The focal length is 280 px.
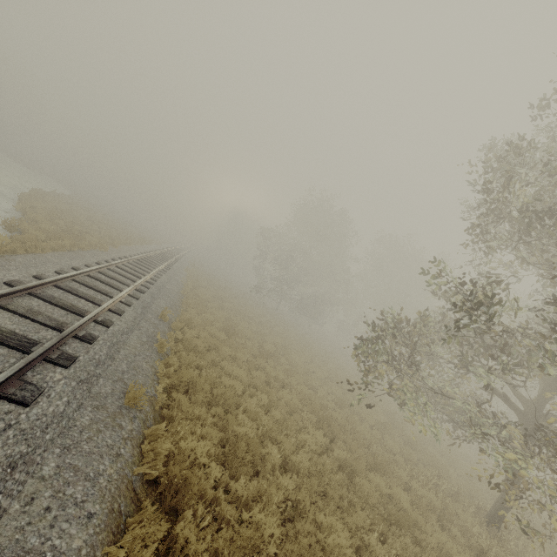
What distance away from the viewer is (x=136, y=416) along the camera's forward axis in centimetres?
523

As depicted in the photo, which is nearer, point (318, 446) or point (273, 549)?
point (273, 549)

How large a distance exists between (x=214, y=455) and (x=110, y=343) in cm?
362

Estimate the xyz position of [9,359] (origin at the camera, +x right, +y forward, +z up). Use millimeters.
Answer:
(-4417, 4566, -1320)

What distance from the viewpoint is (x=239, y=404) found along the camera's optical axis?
8688mm

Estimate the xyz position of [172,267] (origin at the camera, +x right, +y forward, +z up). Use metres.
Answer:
(-9.16, 24.12, 0.94)

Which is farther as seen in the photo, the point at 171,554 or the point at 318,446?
the point at 318,446

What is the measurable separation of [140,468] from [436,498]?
9.05 m

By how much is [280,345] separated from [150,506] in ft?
53.3

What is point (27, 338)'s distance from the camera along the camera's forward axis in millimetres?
5172

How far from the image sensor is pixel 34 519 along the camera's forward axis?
2.92m

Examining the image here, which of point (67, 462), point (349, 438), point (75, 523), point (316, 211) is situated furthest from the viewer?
point (316, 211)

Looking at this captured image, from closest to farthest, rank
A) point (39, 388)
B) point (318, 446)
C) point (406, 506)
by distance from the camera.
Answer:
1. point (39, 388)
2. point (406, 506)
3. point (318, 446)

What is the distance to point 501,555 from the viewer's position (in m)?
7.52

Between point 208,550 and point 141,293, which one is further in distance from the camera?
point 141,293

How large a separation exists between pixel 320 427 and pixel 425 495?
3.65m

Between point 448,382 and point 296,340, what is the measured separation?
1441 cm

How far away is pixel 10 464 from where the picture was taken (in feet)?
10.4

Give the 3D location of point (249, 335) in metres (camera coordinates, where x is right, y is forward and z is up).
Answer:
(-1.75, 16.69, -3.42)

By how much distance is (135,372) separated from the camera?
21.0 ft
